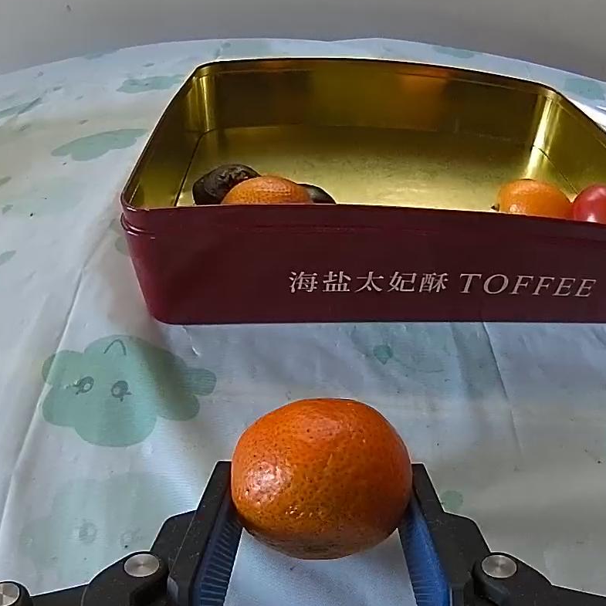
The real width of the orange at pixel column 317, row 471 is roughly 3.9 cm.
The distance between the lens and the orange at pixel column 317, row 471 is 9.2 cm.
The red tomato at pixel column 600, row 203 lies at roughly 16.6 cm from the camera.
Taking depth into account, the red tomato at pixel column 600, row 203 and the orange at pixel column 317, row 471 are 16.3 cm apart.
